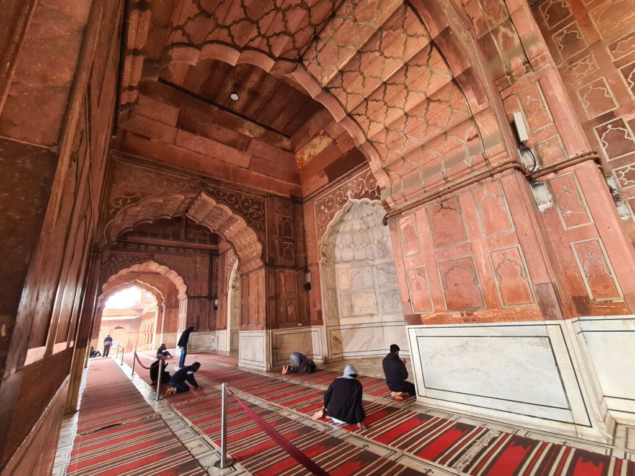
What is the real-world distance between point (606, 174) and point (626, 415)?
269cm

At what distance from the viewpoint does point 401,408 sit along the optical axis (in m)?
3.37

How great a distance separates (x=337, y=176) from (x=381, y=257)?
2.63m

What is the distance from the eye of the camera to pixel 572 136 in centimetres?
321

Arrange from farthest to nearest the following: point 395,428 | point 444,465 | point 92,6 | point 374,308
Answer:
1. point 374,308
2. point 395,428
3. point 444,465
4. point 92,6

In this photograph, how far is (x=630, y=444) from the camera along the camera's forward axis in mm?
2283

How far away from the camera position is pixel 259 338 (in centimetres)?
629

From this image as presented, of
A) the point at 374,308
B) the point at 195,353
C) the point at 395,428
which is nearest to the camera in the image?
the point at 395,428

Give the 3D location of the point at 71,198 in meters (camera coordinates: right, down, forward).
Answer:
(-1.00, -0.16, 1.10)

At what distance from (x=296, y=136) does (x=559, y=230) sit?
5.77 m

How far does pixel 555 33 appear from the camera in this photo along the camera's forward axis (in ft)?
13.3

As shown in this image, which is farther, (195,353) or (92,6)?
(195,353)

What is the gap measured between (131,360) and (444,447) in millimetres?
11590

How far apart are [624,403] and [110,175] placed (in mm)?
7631

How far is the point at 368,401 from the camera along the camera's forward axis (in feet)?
12.0

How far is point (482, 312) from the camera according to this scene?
3.16 m

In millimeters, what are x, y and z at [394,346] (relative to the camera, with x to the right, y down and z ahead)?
(1168, 1637, 4070)

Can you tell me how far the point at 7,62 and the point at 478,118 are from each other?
407cm

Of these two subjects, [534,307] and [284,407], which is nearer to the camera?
[534,307]

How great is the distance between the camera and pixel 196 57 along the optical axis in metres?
3.06

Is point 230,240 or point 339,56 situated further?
point 230,240

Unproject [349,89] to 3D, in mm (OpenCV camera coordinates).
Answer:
(475, -2208, 4000)

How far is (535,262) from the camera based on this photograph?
2912 millimetres
